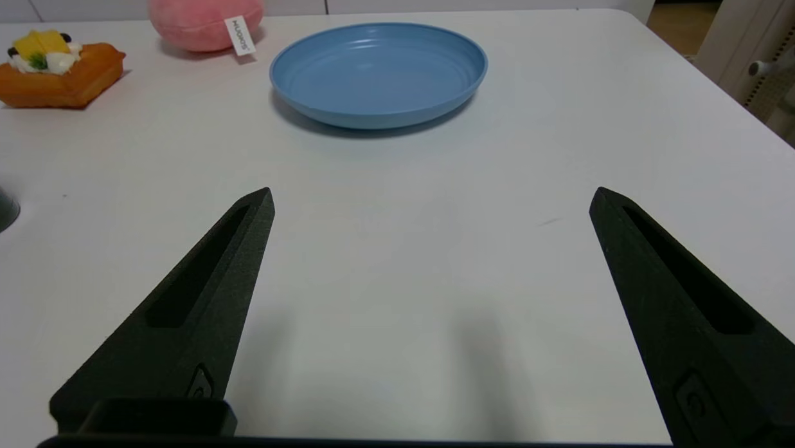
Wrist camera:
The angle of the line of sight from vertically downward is 46 degrees.
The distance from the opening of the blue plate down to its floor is 2.2 centimetres.
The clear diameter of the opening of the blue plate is 19.1 centimetres.
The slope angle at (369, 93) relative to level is 1 degree.
